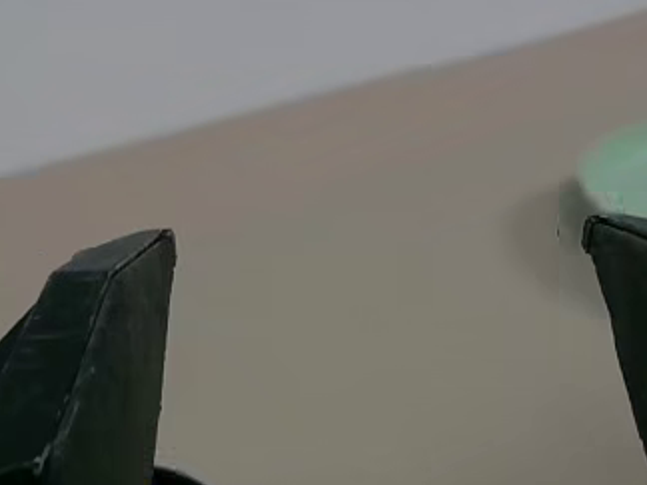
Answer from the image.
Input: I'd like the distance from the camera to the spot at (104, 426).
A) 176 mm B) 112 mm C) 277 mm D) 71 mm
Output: D
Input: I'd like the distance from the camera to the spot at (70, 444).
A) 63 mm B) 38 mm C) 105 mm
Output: A
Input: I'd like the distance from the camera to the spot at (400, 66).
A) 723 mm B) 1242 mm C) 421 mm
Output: A
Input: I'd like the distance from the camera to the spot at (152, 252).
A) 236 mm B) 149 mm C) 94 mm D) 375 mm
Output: C
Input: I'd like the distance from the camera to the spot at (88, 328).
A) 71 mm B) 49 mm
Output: A
